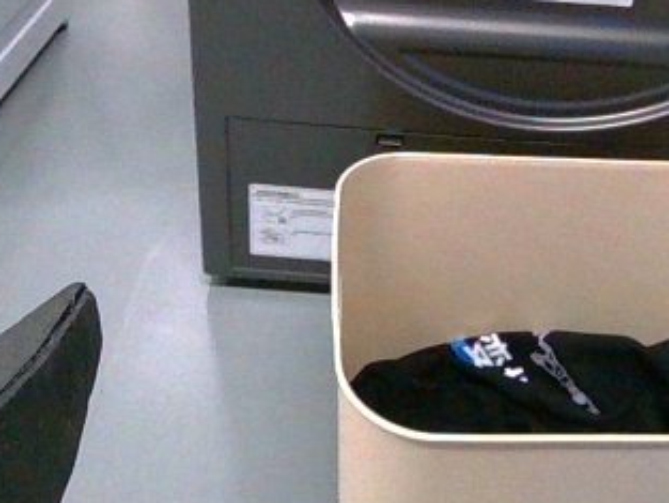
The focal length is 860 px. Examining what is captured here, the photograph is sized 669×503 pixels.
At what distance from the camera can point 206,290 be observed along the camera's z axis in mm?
848

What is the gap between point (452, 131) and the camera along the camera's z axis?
726 mm

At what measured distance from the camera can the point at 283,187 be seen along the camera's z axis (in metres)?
0.769

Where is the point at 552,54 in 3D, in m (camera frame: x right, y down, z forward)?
(0.180, -0.162, 0.687)

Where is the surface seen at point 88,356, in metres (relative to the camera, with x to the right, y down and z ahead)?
(-0.028, 0.012, 0.101)

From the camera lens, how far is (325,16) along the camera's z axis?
672 millimetres

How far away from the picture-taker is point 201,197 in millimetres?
784

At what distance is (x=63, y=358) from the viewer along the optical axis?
9.2 cm

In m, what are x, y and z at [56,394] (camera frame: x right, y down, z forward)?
(-0.029, 0.015, 0.091)

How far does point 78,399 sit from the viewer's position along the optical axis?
0.323ft

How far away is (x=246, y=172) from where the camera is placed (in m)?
0.763

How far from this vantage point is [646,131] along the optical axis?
2.348 ft

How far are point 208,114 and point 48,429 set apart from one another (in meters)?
0.657
